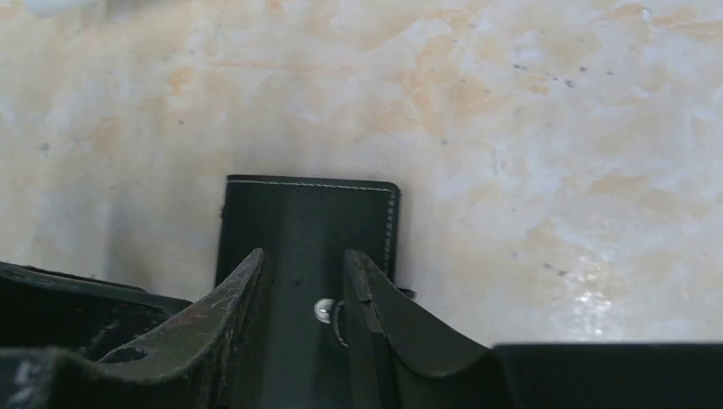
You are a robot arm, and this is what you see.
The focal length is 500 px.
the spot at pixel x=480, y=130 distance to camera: 20.9 centimetres.
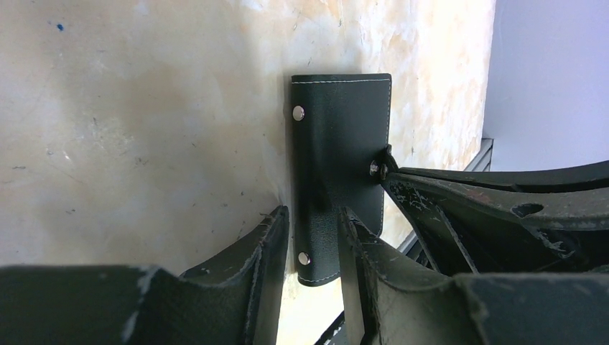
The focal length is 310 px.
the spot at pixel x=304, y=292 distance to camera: 18.2 centimetres.
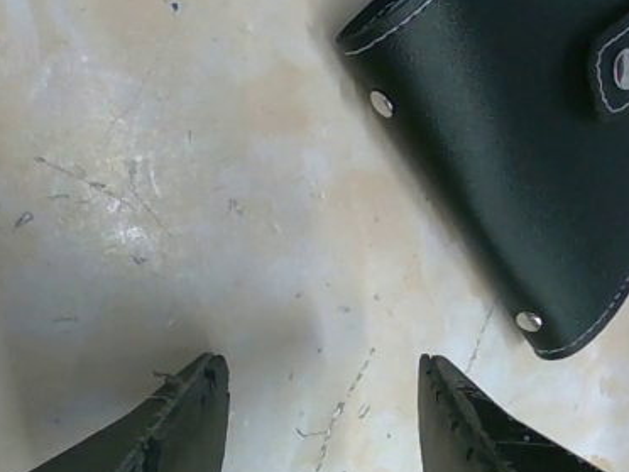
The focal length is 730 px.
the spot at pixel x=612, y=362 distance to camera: 23.4 centimetres.
